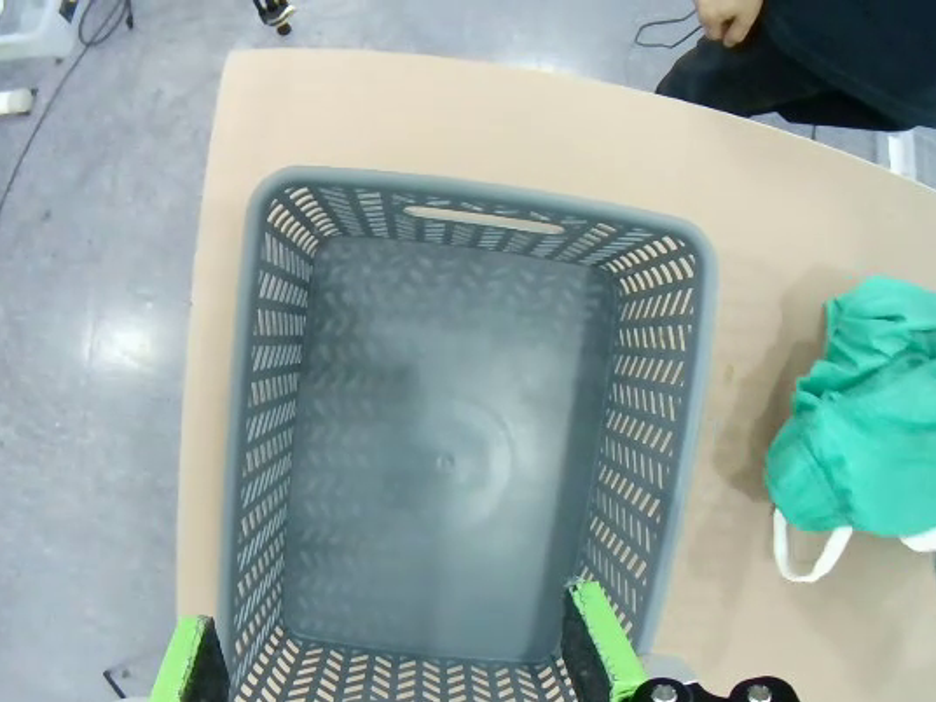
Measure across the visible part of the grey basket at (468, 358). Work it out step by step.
Physical size ≈ 22.0 cm
Opposite edges: (229, 455), (679, 496)
Size in the image = √((679 - 229)² + (496 - 455)²) = 452 px
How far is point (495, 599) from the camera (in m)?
0.426
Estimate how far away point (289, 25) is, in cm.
115.5
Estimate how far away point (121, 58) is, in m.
1.191
